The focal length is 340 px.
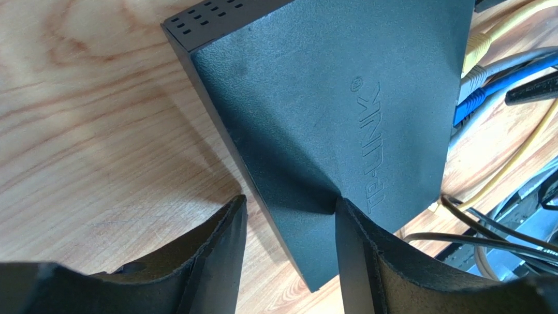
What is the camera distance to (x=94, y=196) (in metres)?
0.114

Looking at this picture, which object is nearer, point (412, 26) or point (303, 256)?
point (412, 26)

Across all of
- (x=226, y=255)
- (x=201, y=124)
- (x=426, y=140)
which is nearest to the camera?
(x=226, y=255)

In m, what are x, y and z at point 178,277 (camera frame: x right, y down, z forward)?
(-0.019, 0.023, 0.066)

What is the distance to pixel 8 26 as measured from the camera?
78mm

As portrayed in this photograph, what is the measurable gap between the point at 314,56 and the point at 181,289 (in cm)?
6.9

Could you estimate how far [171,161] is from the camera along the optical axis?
121 millimetres

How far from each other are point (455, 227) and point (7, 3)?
1.289ft

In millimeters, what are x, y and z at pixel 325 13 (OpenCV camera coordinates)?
(12, -38, 89)

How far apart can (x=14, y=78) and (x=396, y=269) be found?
0.101m

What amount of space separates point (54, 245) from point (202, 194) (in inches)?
2.08

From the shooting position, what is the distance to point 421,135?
0.151 meters

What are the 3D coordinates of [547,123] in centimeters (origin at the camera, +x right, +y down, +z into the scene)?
(25.2, -3.1, 30.2)

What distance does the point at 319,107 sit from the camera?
0.354 ft

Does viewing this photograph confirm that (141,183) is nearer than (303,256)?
Yes

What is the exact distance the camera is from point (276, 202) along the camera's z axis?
0.411 feet

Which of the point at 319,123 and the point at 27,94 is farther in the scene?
the point at 319,123

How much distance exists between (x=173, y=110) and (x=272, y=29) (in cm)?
4.5

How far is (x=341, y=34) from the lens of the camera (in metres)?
0.096

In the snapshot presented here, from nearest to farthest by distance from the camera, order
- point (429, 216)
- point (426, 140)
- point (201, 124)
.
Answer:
point (201, 124) → point (426, 140) → point (429, 216)

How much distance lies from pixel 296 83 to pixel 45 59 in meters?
0.064

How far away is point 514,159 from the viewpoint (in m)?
0.314

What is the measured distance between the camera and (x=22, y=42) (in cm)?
8.1
